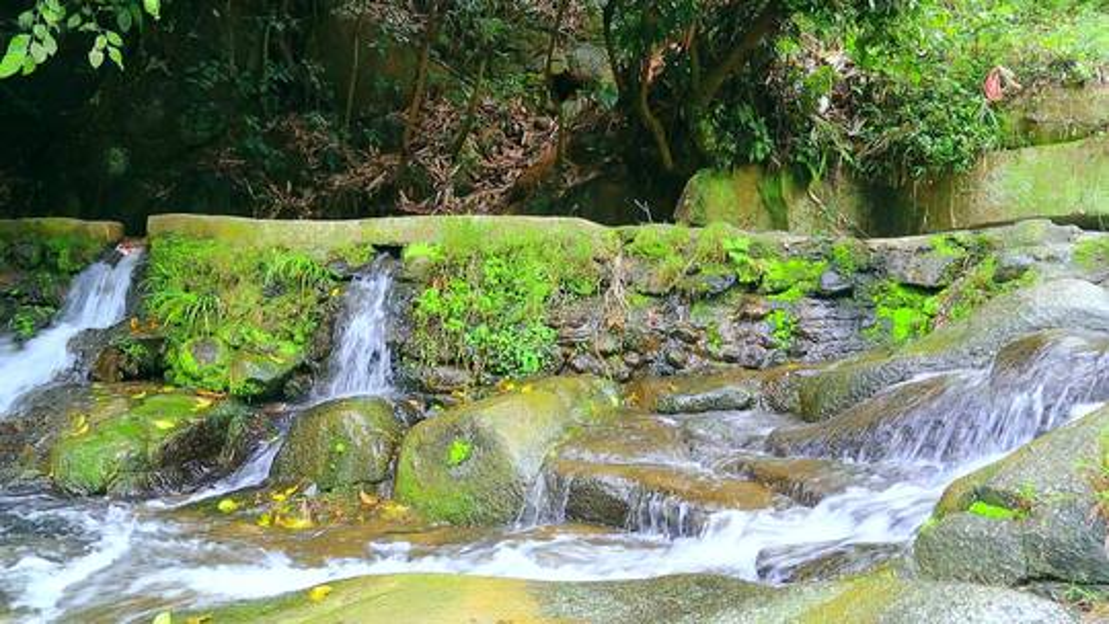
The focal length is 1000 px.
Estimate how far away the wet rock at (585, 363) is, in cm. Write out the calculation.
Edges: (569, 361), (603, 365)
Real size ≈ 23.4 cm
Size in the image = √((603 − 569)² + (365 − 361)²) = 34 px
Distance = focal length × real size ÷ size in the image = 1000 × 23.4 ÷ 34 = 688.2 cm
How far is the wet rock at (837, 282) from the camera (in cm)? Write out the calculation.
Edges: (818, 285), (853, 284)
Real size ≈ 24.4 cm
Size in the image = √((853 − 818)² + (285 − 284)²) = 35 px
Distance = focal length × real size ÷ size in the image = 1000 × 24.4 ÷ 35 = 697.1 cm
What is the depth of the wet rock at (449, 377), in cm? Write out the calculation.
Edges: (417, 379), (474, 379)
Real size ≈ 38.6 cm
Size in the image = 474 − 417 = 57 px
Distance = focal length × real size ÷ size in the image = 1000 × 38.6 ÷ 57 = 677.2 cm
